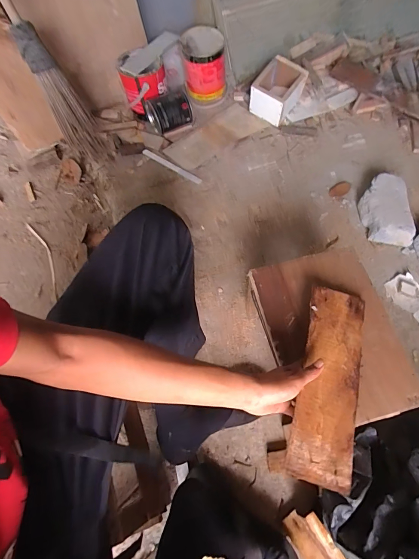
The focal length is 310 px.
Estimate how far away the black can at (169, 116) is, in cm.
107.2
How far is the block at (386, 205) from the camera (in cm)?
90.8
